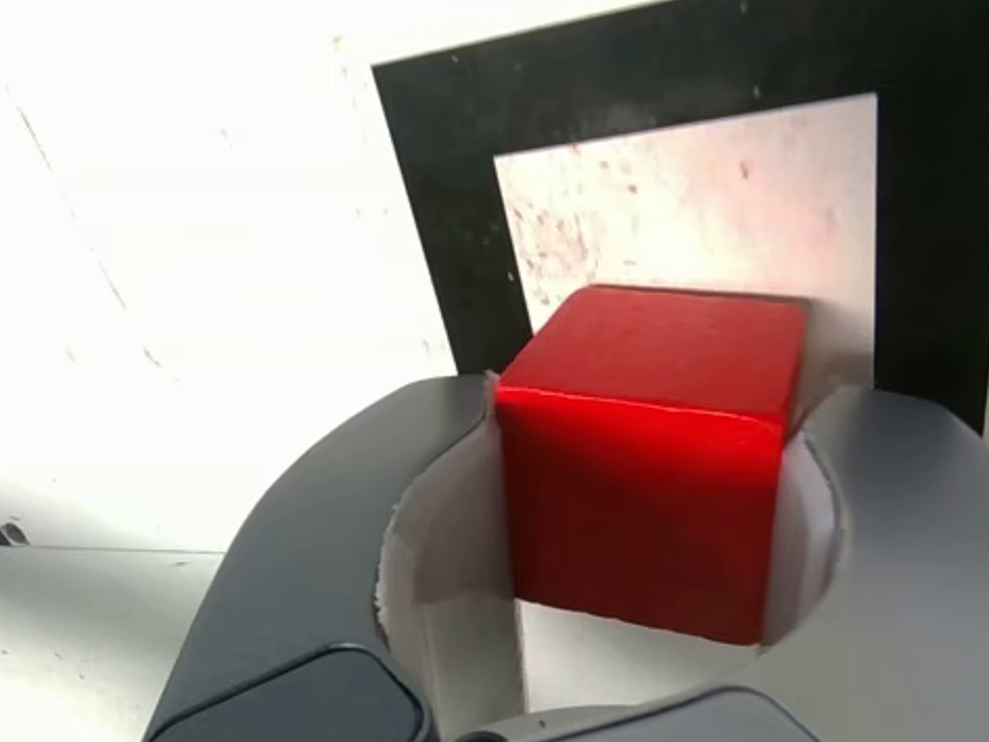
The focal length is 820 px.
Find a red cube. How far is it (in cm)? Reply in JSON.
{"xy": [642, 410], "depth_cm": 10.7}
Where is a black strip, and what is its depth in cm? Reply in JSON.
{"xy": [921, 34], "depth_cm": 11.4}
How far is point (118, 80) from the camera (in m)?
0.154
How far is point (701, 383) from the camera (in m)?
0.111
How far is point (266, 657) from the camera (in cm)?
7.4
